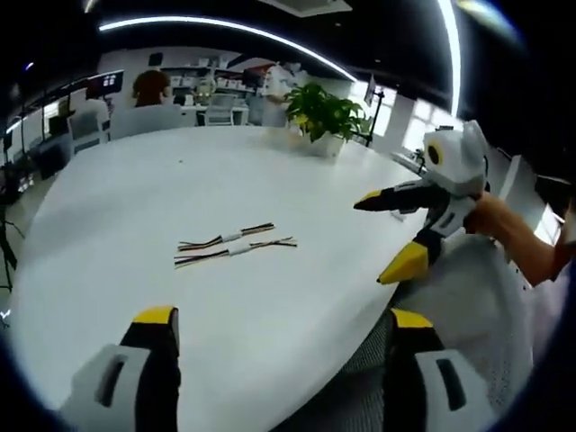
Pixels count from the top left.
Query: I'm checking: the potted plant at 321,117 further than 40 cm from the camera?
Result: Yep
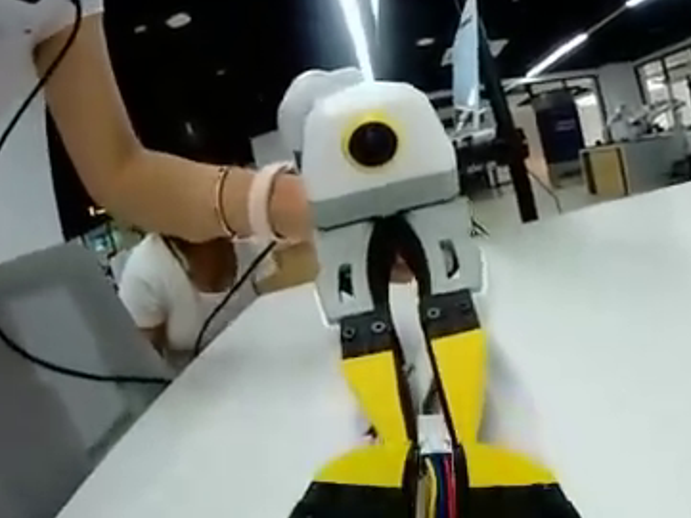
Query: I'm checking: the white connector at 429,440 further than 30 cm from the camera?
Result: Nope
